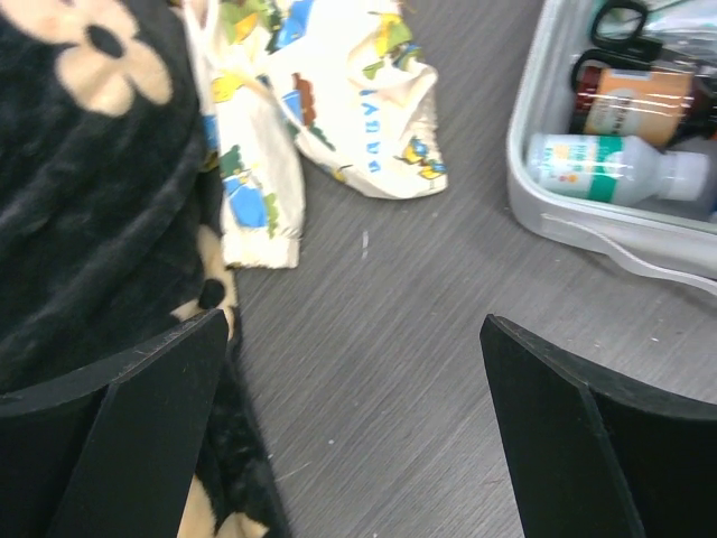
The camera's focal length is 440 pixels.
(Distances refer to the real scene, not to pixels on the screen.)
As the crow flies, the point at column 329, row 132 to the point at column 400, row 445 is twenty-four centimetres.
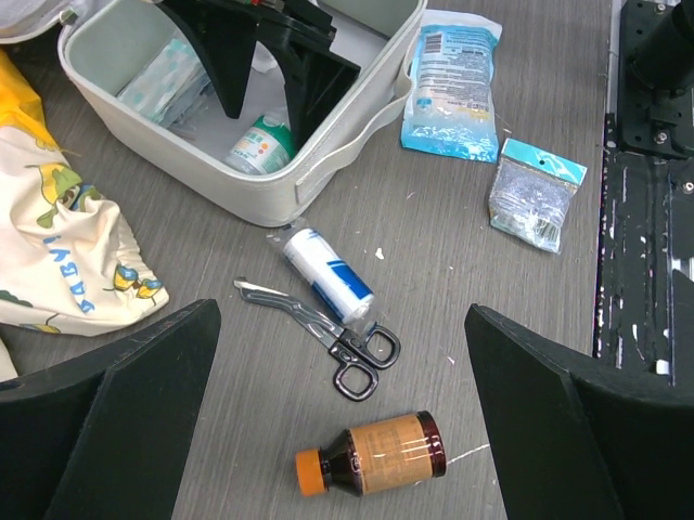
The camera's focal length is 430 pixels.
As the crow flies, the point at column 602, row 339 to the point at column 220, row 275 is thirty-three centimetres.
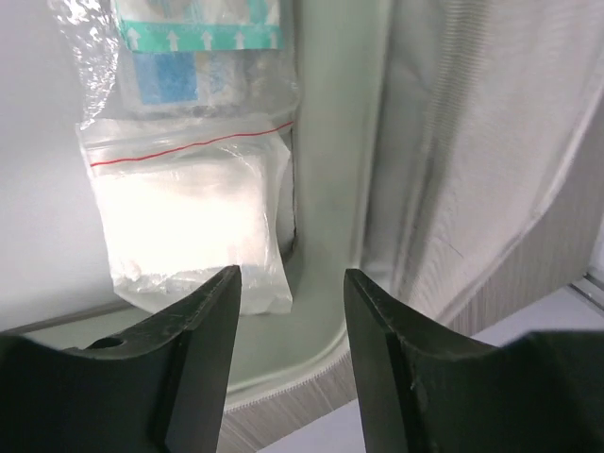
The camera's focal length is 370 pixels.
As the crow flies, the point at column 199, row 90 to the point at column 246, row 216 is six centimetres.
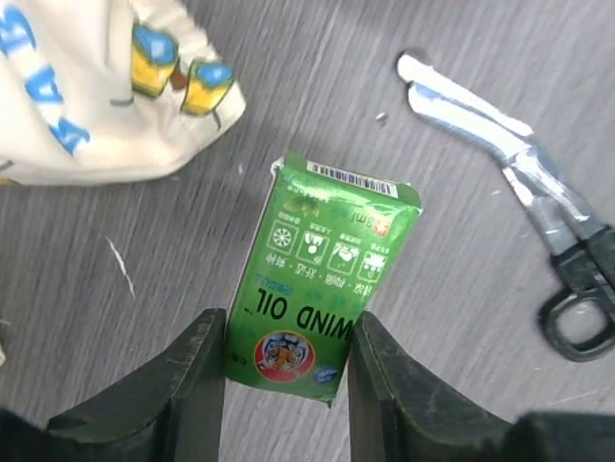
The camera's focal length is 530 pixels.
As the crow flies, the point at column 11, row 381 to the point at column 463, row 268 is nineteen centimetres.
